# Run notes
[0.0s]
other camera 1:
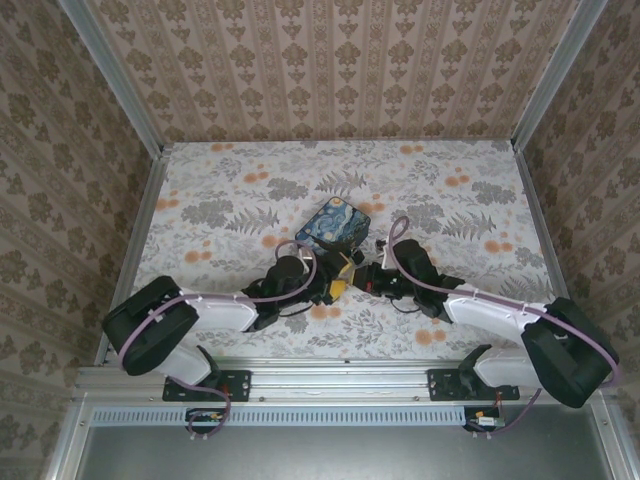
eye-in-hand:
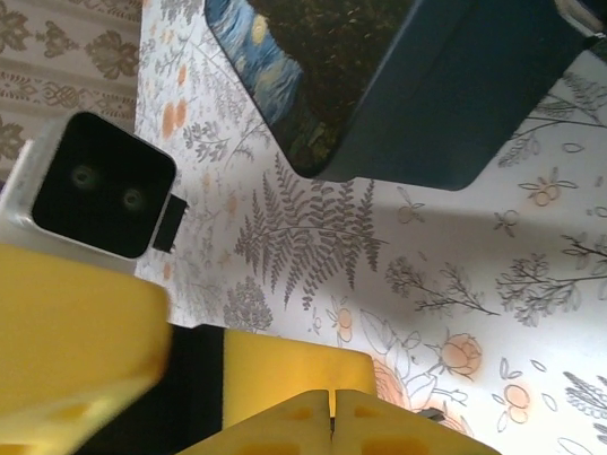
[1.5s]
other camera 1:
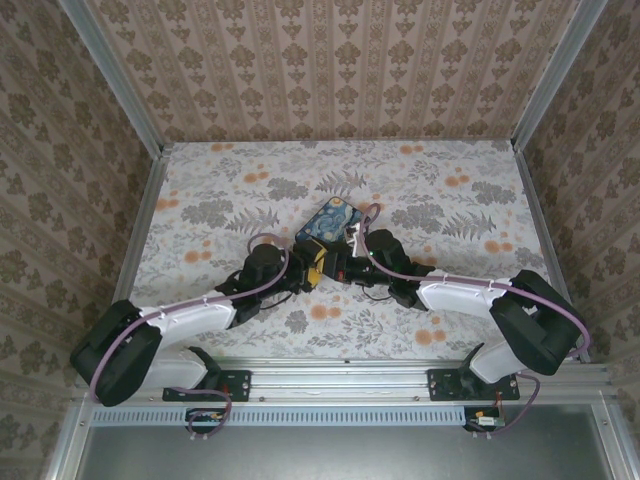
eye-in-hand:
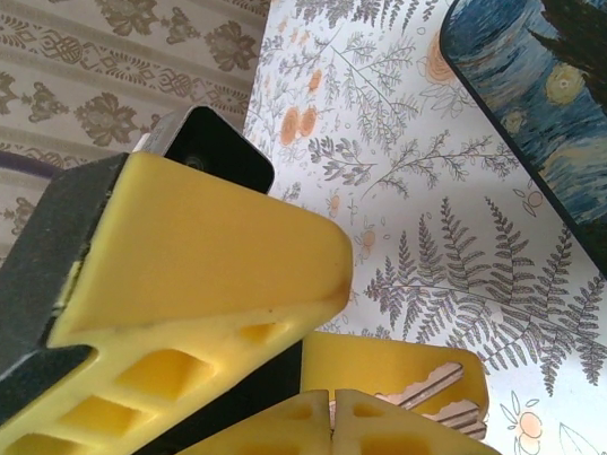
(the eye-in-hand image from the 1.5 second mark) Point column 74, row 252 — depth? 6.2 centimetres
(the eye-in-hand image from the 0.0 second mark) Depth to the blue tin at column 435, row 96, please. 12.5 centimetres
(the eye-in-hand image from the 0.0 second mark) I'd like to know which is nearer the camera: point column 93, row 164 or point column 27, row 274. point column 27, row 274
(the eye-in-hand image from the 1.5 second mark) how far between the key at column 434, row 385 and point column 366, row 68 28.6 centimetres
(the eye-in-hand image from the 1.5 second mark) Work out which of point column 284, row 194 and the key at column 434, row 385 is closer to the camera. the key at column 434, row 385
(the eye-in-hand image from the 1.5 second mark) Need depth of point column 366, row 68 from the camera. 34.2 centimetres
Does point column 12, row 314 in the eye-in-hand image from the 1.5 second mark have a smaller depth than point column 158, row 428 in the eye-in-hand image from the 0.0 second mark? yes
